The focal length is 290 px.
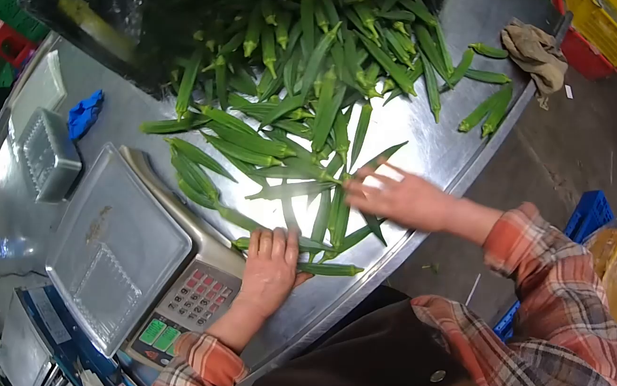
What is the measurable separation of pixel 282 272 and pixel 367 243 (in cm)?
16.4

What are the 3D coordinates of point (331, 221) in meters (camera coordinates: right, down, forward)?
(0.037, 0.046, 0.466)

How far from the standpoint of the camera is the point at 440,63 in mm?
457

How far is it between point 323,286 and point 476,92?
0.463m

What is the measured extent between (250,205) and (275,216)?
0.155 feet

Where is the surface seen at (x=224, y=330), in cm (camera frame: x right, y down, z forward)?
(-11.1, 18.4, 34.5)

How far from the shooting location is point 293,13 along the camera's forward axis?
431mm

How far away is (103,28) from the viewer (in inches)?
11.90

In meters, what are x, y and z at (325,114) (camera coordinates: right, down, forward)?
(0.026, -0.125, 0.452)

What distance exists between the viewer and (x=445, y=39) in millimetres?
464

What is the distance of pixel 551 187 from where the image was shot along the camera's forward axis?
1182mm

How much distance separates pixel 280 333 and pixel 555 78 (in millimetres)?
733

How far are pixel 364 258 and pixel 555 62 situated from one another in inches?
21.97

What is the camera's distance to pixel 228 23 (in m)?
0.430

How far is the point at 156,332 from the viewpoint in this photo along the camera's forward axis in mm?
438

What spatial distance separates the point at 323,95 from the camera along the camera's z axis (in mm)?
443

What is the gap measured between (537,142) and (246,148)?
1.476 metres

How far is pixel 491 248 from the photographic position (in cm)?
32.0
